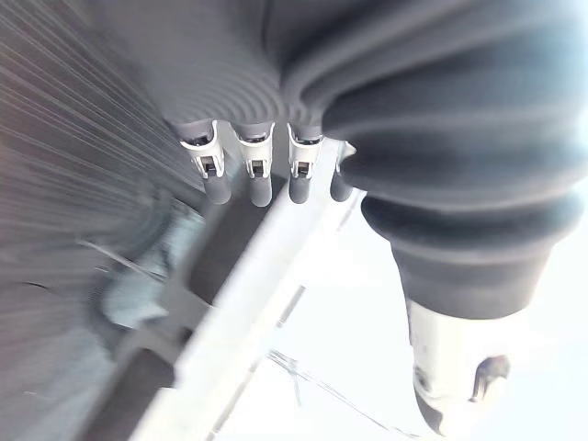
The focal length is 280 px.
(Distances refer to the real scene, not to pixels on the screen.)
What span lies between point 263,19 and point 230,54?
0.041 feet

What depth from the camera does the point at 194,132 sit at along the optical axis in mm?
140

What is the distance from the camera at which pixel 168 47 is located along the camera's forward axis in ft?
0.225

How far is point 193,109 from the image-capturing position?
0.104 meters

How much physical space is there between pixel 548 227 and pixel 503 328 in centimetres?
8.7

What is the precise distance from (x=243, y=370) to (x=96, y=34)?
35.4cm

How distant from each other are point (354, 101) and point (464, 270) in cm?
7.2

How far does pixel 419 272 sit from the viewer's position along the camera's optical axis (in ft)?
0.359

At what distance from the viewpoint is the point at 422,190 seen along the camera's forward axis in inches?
2.37

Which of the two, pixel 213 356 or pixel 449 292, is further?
pixel 213 356

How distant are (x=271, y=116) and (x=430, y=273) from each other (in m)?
0.086

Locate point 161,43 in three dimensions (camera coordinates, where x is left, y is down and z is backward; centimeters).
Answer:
(3.5, -4.6, -6.8)

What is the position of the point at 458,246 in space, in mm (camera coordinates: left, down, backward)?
(-42, 5, -75)

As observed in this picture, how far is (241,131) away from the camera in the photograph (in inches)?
6.16

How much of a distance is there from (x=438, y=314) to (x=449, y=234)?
0.206 ft

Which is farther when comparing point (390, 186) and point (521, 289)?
point (521, 289)

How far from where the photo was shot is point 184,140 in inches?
5.78

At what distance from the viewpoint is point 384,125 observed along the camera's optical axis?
0.198ft

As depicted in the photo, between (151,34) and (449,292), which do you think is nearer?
(151,34)

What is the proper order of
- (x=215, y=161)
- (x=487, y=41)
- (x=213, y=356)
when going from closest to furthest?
(x=487, y=41)
(x=215, y=161)
(x=213, y=356)

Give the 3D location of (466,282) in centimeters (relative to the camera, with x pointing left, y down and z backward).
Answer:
(-6.0, 1.9, -10.2)

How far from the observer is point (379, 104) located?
0.058 m

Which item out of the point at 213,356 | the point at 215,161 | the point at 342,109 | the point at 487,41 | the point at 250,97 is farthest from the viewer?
the point at 213,356
